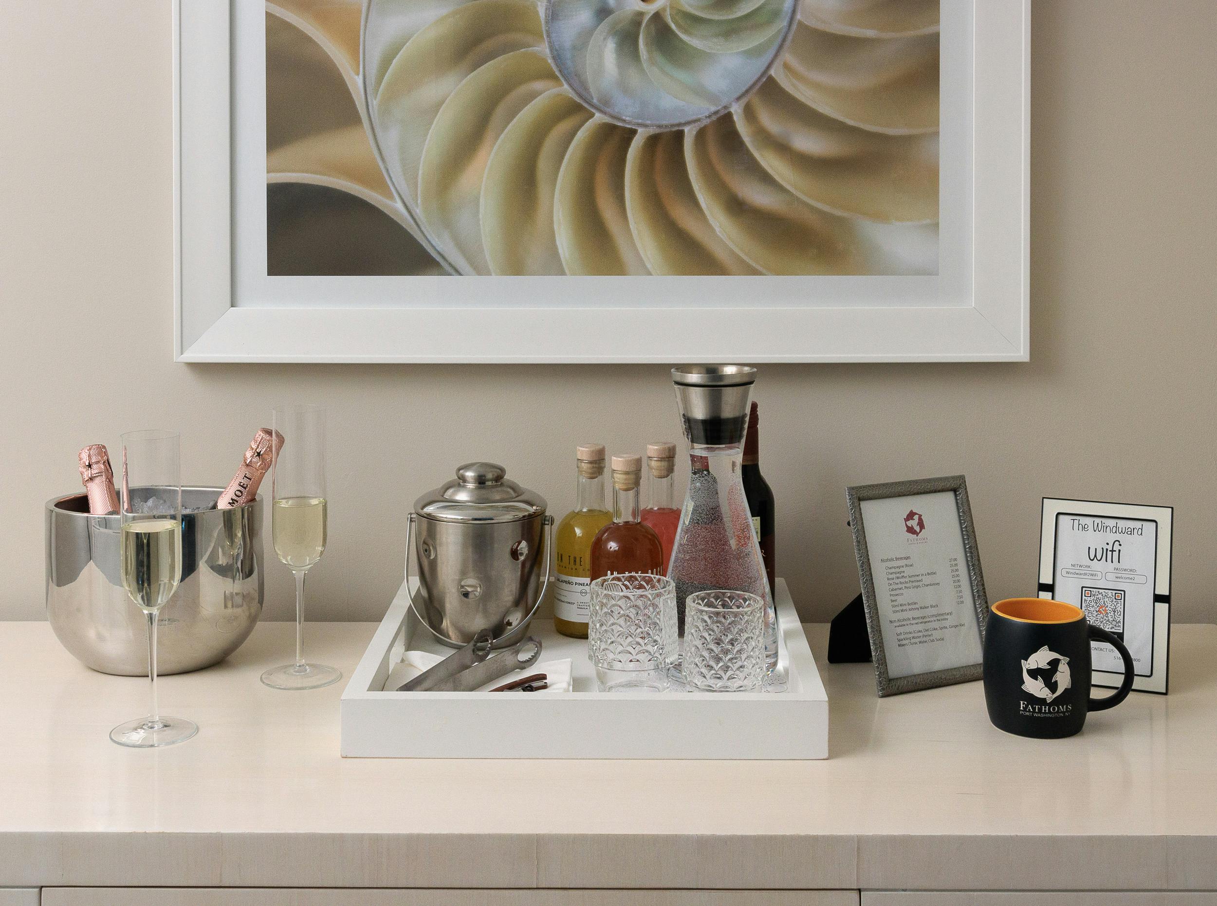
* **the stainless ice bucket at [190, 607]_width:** 186 millimetres
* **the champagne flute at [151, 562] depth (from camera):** 1153 millimetres
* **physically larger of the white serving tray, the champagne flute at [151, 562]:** The white serving tray
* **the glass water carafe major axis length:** 260 millimetres
